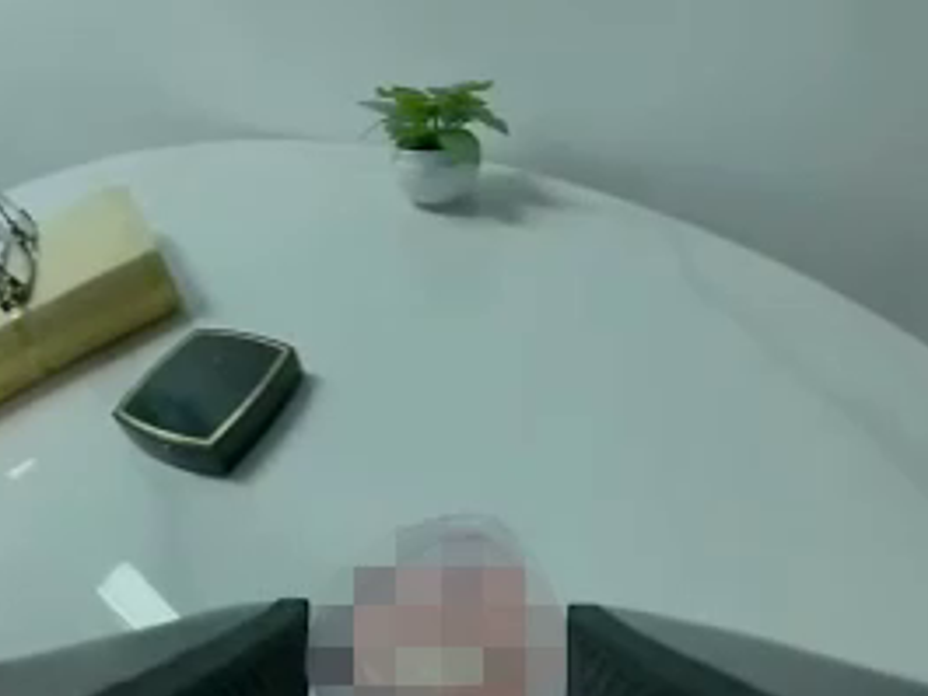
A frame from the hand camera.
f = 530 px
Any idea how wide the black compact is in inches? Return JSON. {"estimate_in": 2.8}
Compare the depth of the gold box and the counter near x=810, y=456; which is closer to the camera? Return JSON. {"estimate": "counter"}
